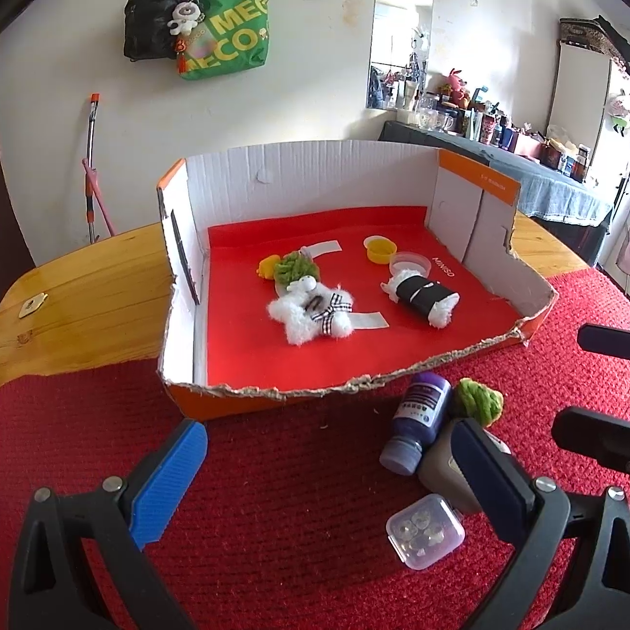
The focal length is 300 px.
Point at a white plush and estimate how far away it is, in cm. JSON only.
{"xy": [302, 309], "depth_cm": 21.4}
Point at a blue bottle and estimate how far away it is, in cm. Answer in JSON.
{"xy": [420, 414], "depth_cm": 14.8}
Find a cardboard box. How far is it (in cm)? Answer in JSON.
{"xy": [237, 206], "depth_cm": 27.2}
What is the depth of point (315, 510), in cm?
13.5
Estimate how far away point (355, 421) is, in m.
0.172
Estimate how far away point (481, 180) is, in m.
0.230
